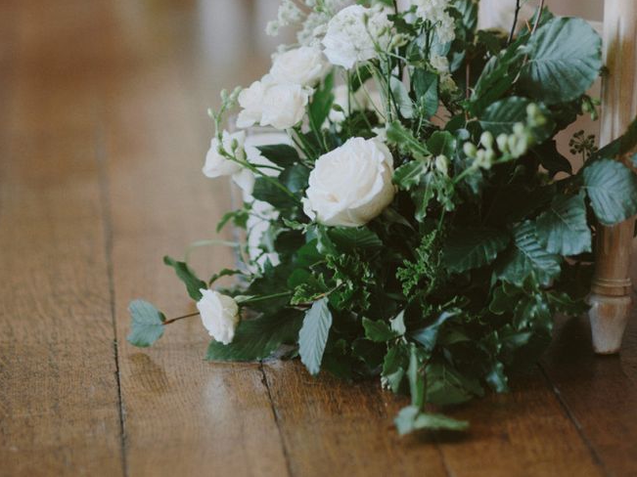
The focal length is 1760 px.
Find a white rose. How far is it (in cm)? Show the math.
Location: (350, 184)
Endpoints: (314, 219), (386, 148)
Apparent size = √((386 − 314)² + (219 − 148)²) = 101 px
True size ≈ 8.0 cm
Depth = focal length × true size ÷ apparent size = 1760 × 8.0 ÷ 101 = 139.4 cm
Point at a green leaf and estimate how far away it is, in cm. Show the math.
Location: (258, 337)
Endpoints: (207, 359), (300, 319)
Apparent size = √((300 − 207)² + (359 − 319)²) = 101 px
True size ≈ 8.3 cm
Depth = focal length × true size ÷ apparent size = 1760 × 8.3 ÷ 101 = 144.6 cm
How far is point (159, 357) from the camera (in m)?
1.495
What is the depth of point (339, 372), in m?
1.419
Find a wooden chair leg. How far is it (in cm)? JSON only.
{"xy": [618, 113], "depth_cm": 140.5}
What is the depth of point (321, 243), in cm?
141.4
